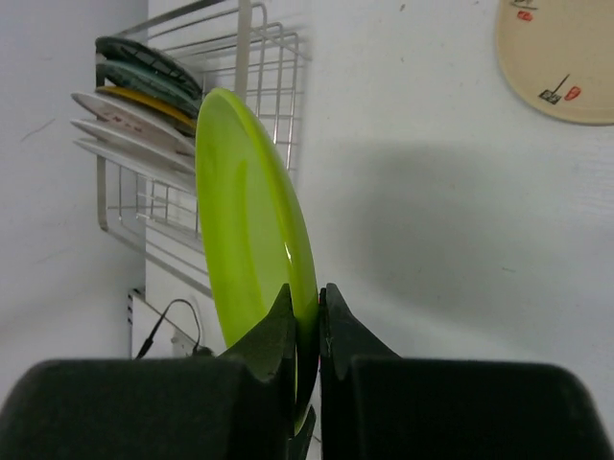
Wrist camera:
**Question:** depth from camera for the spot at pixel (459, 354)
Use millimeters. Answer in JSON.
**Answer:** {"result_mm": 329}

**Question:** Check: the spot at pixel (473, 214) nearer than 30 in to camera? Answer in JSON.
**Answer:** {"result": true}

